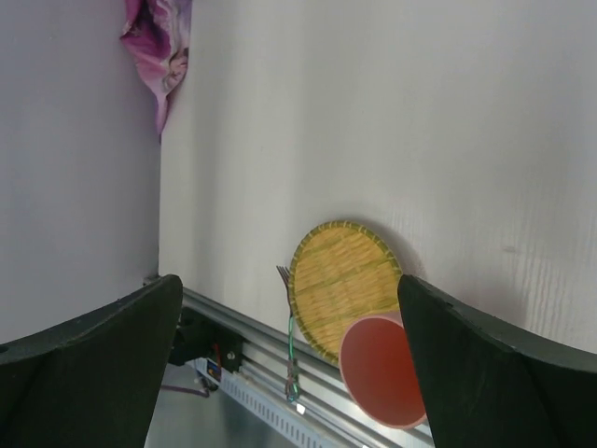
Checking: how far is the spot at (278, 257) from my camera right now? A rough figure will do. That's 55 cm.
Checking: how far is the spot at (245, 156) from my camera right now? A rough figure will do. That's 60 cm.
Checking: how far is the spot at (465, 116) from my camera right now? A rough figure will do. That's 35 cm.
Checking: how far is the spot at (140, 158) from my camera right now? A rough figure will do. That's 86 cm.
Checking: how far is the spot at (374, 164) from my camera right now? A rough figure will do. That's 43 cm.
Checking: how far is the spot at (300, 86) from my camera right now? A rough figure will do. That's 50 cm.
